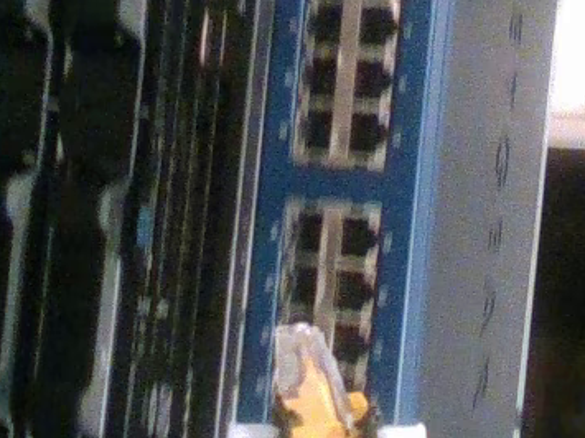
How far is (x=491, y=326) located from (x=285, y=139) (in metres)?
0.14

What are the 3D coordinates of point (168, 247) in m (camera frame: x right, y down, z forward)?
(-0.032, 0.007, 0.260)

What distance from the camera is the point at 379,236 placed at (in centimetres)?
25.2

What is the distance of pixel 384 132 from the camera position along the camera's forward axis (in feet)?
0.83

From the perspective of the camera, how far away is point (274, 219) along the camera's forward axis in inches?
10.28

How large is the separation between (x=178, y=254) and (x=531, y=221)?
0.22m

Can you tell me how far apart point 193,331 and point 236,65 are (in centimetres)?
6.9

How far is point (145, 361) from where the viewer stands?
0.856ft

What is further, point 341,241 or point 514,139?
point 514,139

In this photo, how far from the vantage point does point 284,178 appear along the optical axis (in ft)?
0.85

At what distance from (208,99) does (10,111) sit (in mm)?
59

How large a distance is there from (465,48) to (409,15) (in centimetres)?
3.9

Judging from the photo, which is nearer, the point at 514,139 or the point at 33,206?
the point at 33,206

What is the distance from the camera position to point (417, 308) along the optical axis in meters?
0.26

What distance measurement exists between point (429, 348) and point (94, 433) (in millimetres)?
91

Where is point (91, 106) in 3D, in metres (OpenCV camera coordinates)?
(-0.053, -0.030, 0.271)

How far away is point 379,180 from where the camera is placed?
0.25 metres

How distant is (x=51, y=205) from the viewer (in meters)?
0.27

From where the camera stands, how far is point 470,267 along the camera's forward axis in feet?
1.05

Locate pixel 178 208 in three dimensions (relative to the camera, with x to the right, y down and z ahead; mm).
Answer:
(-29, -3, 260)
